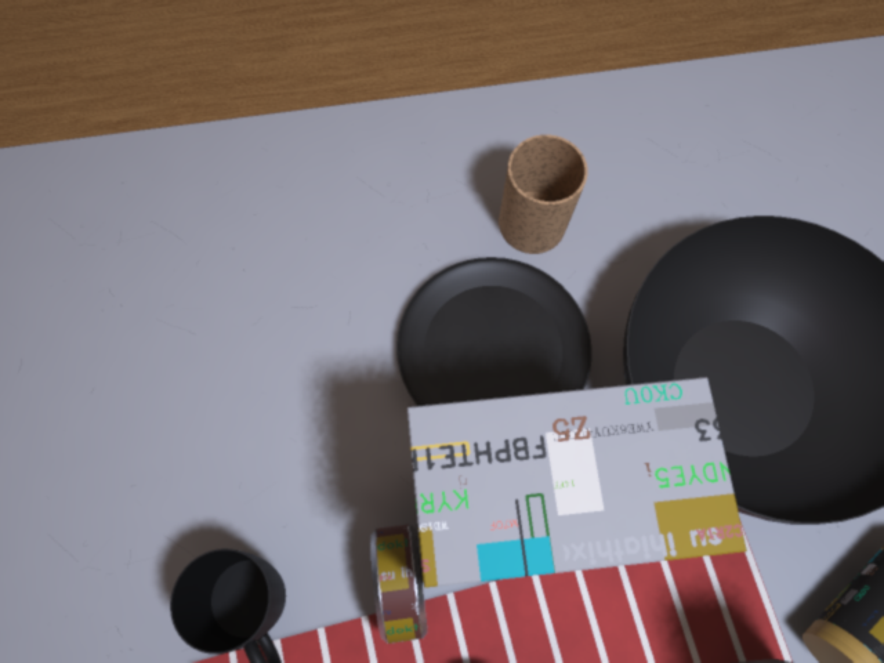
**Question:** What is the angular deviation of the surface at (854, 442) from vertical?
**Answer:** Roughly 51 deg

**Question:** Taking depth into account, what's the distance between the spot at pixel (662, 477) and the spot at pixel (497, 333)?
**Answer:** Roughly 29.6 cm

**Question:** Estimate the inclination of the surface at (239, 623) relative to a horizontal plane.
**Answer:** Roughly 0 deg

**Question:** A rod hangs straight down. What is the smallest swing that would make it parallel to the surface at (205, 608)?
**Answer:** Roughly 6 deg

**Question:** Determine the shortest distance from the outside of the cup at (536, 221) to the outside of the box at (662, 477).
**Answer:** Roughly 19.3 cm

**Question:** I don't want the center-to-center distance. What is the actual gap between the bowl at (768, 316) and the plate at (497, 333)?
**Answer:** Roughly 4.1 cm

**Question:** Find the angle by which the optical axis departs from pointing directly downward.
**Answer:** Roughly 19 deg

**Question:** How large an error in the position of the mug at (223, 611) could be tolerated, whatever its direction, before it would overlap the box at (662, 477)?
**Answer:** Roughly 11.0 cm

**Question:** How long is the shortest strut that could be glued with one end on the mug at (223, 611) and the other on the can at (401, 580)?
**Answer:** Roughly 7.3 cm

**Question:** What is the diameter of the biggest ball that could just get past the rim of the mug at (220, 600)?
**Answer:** Roughly 6.8 cm

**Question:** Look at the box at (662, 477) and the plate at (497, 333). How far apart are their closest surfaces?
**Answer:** Roughly 1.2 cm

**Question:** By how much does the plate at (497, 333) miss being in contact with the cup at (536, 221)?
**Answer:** Roughly 1.6 cm

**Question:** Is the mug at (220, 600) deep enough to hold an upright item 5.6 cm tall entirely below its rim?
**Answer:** Yes

